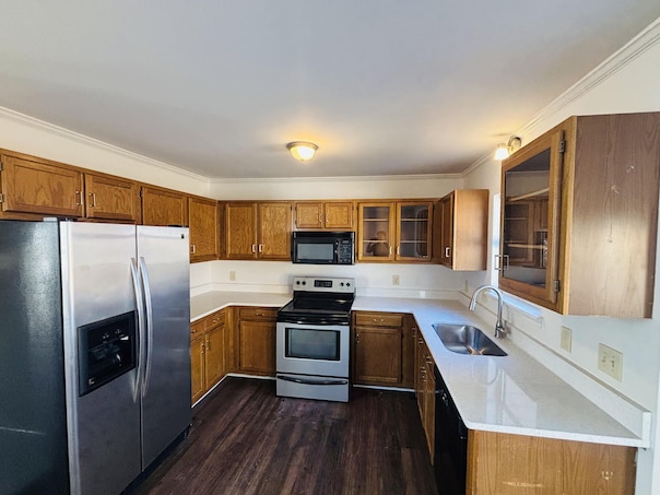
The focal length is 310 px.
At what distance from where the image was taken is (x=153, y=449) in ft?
6.81

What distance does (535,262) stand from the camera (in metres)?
1.34

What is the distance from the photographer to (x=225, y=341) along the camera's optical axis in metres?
3.43

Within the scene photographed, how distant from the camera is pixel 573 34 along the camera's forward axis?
111cm

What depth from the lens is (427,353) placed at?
87.3 inches

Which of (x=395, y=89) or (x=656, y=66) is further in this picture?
(x=395, y=89)

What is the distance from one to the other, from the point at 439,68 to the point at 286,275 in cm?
306

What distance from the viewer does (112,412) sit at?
1768 millimetres

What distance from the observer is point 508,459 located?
123cm

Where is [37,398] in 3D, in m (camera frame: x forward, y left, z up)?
(1.57, 1.47, -0.76)

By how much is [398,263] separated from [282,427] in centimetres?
211

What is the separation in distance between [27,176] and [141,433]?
1701mm

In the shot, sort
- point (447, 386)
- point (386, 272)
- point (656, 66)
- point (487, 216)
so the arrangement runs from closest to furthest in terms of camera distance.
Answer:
1. point (656, 66)
2. point (447, 386)
3. point (487, 216)
4. point (386, 272)

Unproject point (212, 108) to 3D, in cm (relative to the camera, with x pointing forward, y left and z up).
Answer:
(182, 68, 81)

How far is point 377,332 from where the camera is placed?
10.5ft

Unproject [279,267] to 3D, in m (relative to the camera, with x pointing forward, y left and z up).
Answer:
(4.00, 0.66, -0.26)

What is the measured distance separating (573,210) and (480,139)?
142 centimetres

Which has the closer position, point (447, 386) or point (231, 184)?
point (447, 386)

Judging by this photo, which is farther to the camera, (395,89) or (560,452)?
(395,89)

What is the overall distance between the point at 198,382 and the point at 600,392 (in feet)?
9.85

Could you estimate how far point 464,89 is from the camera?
60.4 inches

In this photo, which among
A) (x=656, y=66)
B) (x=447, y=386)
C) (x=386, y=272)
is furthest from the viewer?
(x=386, y=272)

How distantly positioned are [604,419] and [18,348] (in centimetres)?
272
